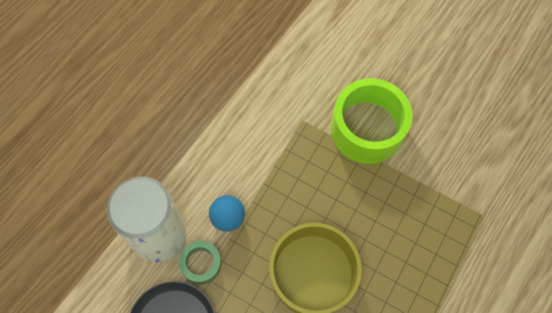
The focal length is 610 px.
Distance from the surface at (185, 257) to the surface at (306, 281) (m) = 0.142
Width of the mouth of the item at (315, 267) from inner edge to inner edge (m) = 0.093
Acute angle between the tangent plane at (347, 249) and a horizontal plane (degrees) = 86
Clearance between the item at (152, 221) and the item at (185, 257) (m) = 0.007
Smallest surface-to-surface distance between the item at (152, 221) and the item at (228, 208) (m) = 0.031
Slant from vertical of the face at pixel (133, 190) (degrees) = 90
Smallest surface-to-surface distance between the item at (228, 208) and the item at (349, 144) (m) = 0.143
